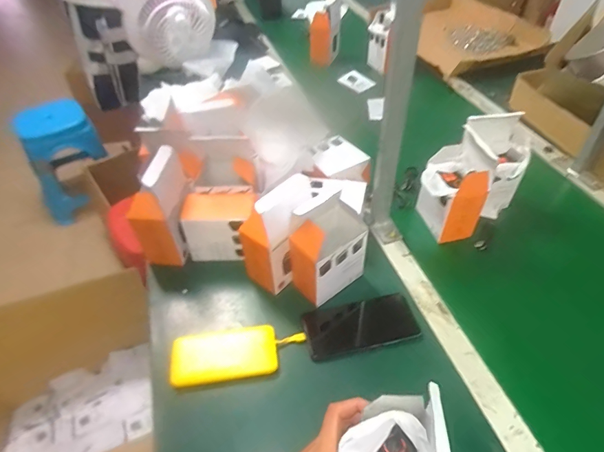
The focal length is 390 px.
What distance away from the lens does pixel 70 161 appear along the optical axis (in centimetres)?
170.3

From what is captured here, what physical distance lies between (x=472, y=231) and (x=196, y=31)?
83.9cm

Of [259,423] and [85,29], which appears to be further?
[85,29]

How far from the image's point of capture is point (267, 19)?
1407mm

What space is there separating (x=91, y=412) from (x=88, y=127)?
102.5 cm

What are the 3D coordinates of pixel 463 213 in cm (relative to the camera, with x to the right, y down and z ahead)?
(26.2, -2.0, 63.9)

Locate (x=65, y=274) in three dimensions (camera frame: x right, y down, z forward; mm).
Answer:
(-1001, 205, 1664)

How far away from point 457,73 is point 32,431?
5.018ft

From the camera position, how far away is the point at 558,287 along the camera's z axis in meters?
0.729

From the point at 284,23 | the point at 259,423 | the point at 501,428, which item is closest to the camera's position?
the point at 501,428

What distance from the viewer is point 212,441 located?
52.0 centimetres

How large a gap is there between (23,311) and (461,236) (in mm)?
1119

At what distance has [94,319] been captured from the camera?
3.733 feet

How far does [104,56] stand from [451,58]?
107.8 cm

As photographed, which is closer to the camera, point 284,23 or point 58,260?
point 284,23

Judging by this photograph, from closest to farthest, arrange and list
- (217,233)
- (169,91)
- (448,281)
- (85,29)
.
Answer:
1. (217,233)
2. (448,281)
3. (169,91)
4. (85,29)

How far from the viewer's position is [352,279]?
0.615 metres

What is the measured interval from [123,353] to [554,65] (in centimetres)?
135.1

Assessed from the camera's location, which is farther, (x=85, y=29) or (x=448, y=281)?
(x=85, y=29)

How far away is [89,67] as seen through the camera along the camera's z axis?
134.4 cm

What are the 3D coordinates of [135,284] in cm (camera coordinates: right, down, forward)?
(-47.8, 16.6, 112.5)

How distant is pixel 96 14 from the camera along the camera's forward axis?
1212 millimetres

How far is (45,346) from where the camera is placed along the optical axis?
3.667 feet
